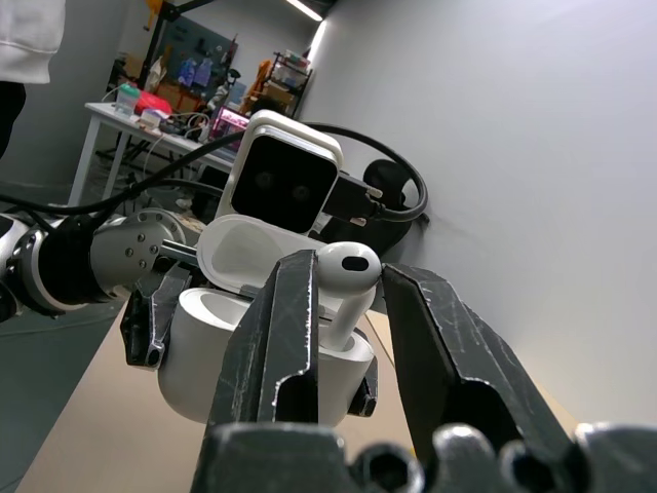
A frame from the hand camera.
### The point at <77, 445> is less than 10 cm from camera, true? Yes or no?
no

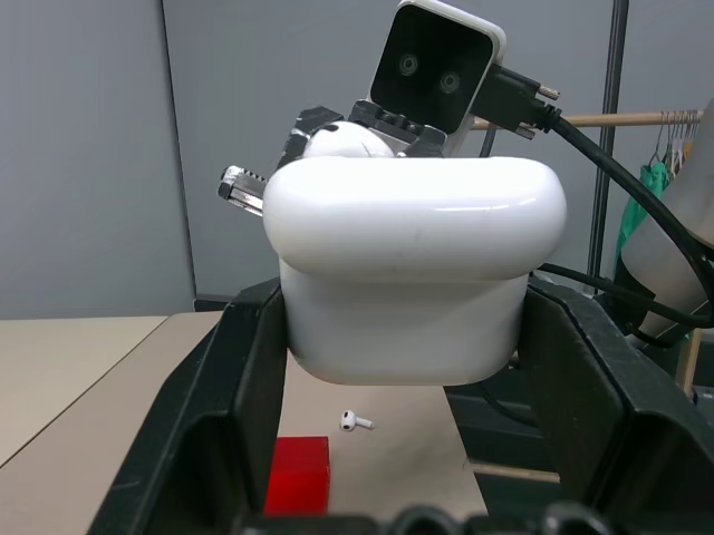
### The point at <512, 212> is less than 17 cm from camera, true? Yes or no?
yes

